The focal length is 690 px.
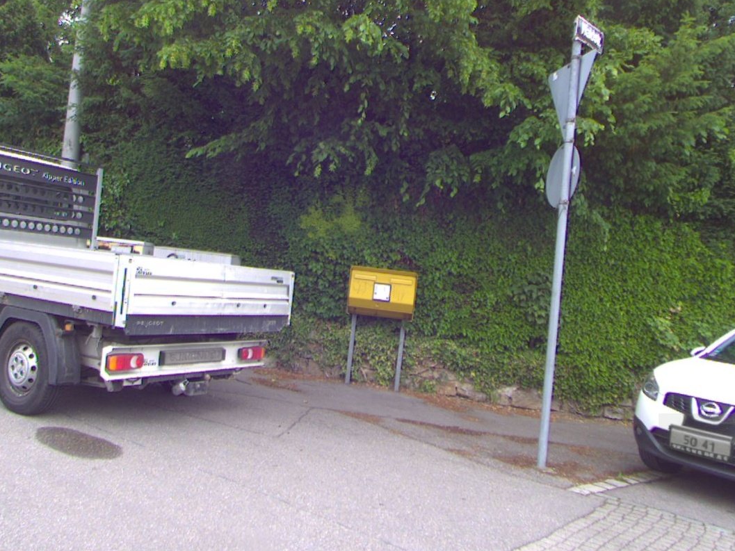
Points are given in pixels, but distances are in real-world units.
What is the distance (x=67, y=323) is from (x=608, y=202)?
694 centimetres

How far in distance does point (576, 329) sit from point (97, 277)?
6.32 meters

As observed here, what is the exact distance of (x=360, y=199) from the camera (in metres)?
9.01

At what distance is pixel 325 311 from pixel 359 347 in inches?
25.5

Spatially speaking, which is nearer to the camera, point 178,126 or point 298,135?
point 298,135

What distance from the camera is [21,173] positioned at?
22.5 ft

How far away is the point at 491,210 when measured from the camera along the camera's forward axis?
906cm

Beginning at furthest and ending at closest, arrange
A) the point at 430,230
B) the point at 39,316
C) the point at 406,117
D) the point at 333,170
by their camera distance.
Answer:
the point at 430,230
the point at 406,117
the point at 333,170
the point at 39,316

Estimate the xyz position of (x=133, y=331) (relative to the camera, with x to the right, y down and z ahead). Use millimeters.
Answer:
(-1687, 390, 4843)

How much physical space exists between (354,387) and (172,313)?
4.20 m

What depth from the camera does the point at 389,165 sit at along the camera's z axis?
865 centimetres

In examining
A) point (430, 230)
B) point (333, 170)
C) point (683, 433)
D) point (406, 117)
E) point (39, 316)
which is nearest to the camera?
point (39, 316)

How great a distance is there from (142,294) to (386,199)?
4746 millimetres

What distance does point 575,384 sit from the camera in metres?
9.21

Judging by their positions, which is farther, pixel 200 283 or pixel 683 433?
pixel 683 433

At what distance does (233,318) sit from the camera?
19.1ft

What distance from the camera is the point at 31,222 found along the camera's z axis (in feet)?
23.3

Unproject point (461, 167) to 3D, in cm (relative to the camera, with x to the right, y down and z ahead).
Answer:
(110, -123, 818)

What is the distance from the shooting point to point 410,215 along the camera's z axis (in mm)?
9077

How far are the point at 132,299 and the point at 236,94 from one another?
4.46 meters

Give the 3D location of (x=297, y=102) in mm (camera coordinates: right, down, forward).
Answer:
(-835, -1966, 8015)

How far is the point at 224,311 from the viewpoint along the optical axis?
558 centimetres

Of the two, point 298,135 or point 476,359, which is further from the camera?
point 476,359
